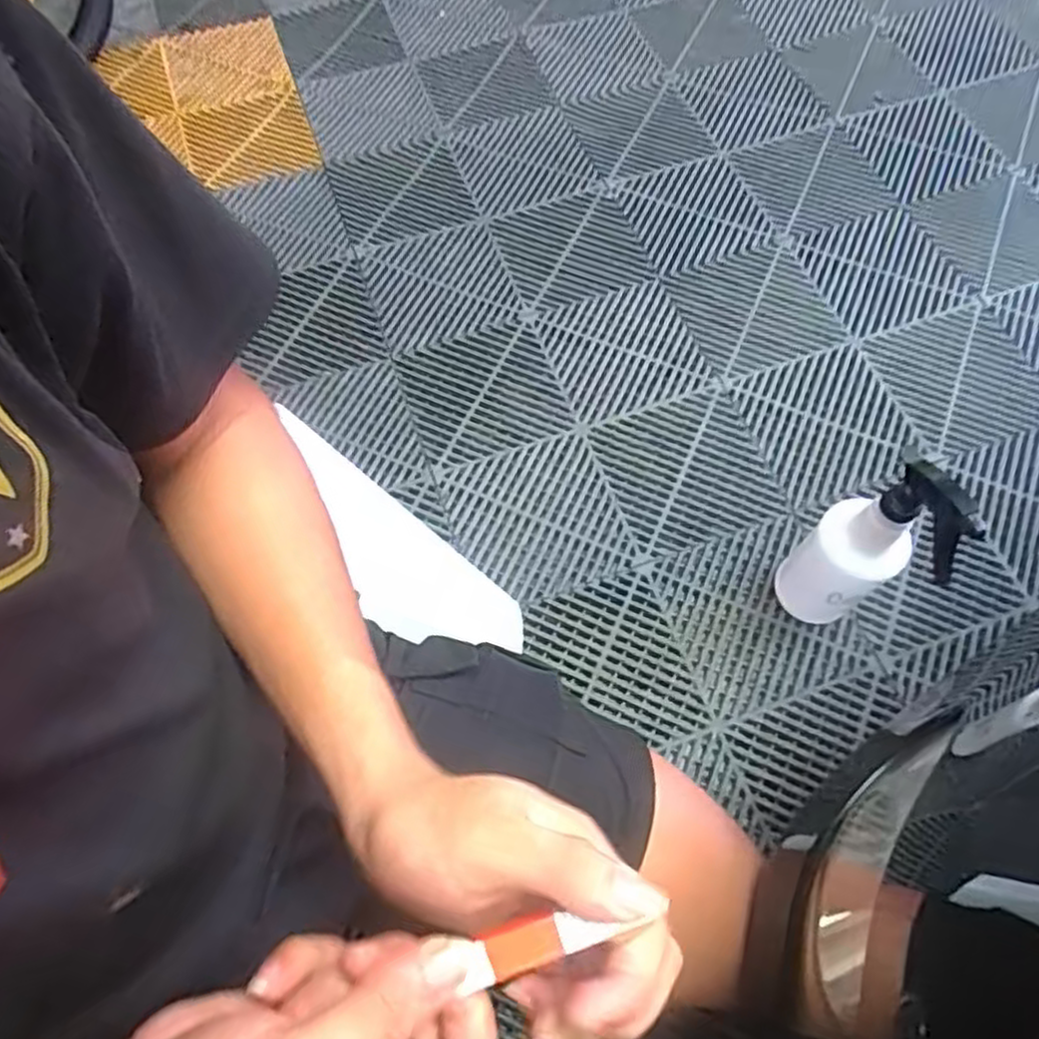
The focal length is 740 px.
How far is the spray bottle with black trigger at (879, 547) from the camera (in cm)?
70.5
